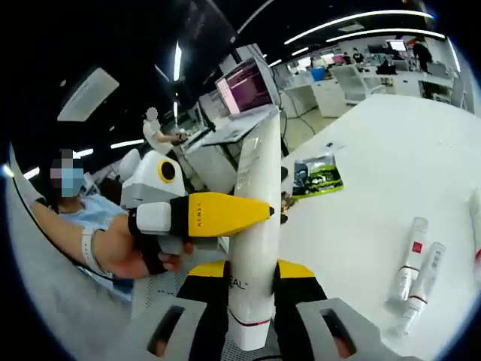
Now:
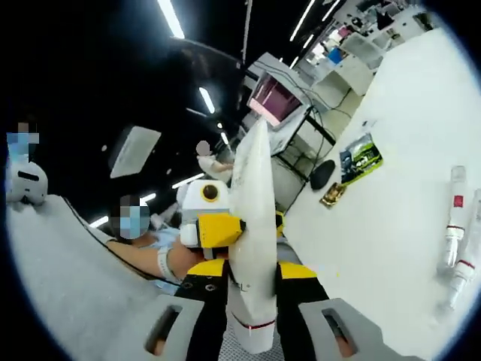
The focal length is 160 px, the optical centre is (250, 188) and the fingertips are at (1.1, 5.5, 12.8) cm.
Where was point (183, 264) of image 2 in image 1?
[111, 253]
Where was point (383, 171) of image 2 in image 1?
[340, 197]
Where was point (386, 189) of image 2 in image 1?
[342, 216]
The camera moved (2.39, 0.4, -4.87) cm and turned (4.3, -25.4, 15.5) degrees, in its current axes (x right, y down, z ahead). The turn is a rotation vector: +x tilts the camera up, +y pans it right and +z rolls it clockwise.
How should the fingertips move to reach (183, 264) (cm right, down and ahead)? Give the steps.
In image 1: (111, 253)
Lens distortion: too large to triangulate
Estimated depth: about 20.8 cm
Right of the camera: about -10.2 cm
Down from the camera: about 11.5 cm
Offset = (right, down, depth) - fingertips = (-10.2, 11.5, 20.8) - (1.1, 5.5, 12.8) = (-11.3, 6.0, 8.0) cm
Between the fingers? no
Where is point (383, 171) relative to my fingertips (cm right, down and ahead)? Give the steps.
In image 1: (340, 197)
Lens distortion: too large to triangulate
Estimated depth: about 21.7 cm
Right of the camera: about 24.6 cm
Down from the camera: about -3.1 cm
Offset = (right, down, depth) - fingertips = (24.6, -3.1, 21.7) - (1.1, 5.5, 12.8) = (23.5, -8.6, 8.9) cm
Between the fingers? no
